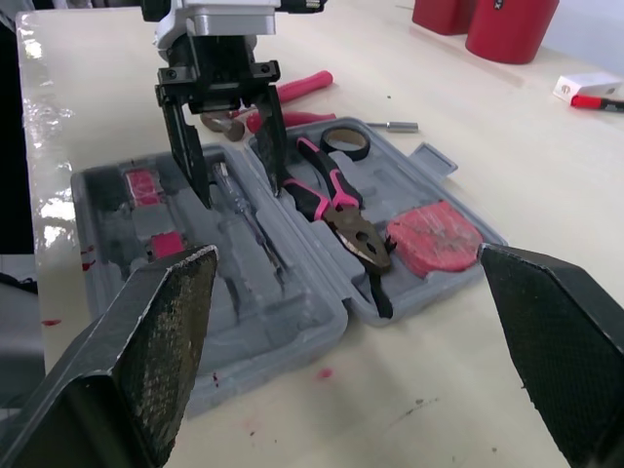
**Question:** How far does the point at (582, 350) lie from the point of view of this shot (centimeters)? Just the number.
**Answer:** 6.4

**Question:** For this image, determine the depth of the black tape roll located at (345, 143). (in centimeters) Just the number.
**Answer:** 33.9

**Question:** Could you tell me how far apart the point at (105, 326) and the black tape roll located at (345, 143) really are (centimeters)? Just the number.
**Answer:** 30.0

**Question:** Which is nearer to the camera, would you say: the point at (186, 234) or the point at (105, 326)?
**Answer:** point at (105, 326)

